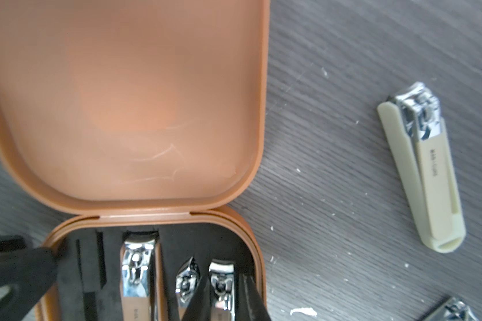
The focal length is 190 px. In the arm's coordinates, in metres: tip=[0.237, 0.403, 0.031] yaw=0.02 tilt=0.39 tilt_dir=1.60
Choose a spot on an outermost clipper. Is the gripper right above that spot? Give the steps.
Outermost clipper: at (221, 305)
Going straight down, the gripper lands at: (234, 284)
Gap right in the picture ≈ -0.005 m
Gap up in the picture ≈ -0.006 m
Picture right, in the arm's axes = (cos(yaw), sin(yaw)) = (cos(0.02), sin(0.02)) = (1.000, 0.020)
Picture up, in the arm's axes = (-sin(yaw), cos(yaw)) = (-0.020, 1.000)
Move = gap right × picture right + gap up × picture up = -0.005 × (1.000, 0.020) + (-0.006) × (-0.020, 1.000) = (-0.005, -0.006) m
Goal = tip + move = (0.237, 0.403) + (-0.005, -0.006) = (0.232, 0.397) m
Distance to move = √((-0.005)² + (-0.006)²) = 0.008 m
Lined up (within 0.02 m)? 0.008 < 0.02, so yes
